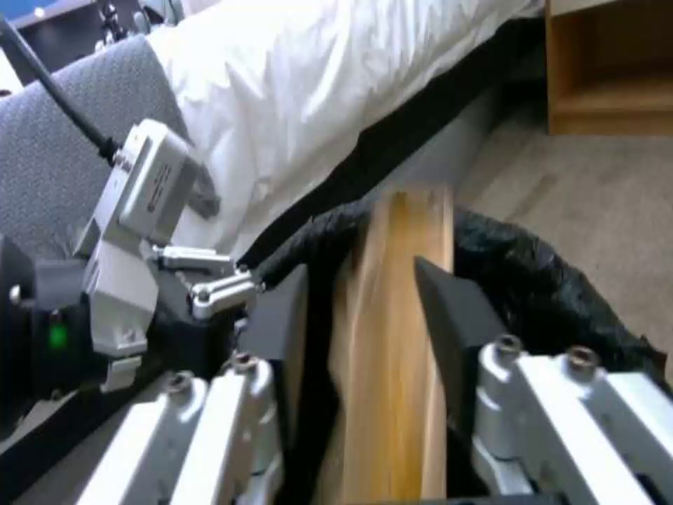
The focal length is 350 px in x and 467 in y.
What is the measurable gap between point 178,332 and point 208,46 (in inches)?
17.28

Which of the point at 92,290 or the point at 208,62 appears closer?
the point at 92,290

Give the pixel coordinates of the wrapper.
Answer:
(392,351)

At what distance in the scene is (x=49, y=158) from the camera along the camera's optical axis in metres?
0.420

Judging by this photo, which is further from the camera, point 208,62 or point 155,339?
point 208,62

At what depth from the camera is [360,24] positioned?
2.122 feet

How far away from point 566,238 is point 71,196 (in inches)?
35.74

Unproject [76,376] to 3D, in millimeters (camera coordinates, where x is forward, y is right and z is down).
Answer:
(156, -119, 44)

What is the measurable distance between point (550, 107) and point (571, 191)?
0.321m

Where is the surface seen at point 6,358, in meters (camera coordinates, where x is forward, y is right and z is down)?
(0.136, -0.131, 0.033)

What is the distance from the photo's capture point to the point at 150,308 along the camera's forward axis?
6.73 inches

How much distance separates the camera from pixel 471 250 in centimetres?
22.6

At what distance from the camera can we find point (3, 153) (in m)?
0.400

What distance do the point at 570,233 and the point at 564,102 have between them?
482 mm

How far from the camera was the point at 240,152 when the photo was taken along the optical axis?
21.26 inches

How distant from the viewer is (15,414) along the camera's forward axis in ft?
0.469

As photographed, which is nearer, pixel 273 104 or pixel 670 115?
pixel 273 104

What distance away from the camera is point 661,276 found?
2.007ft
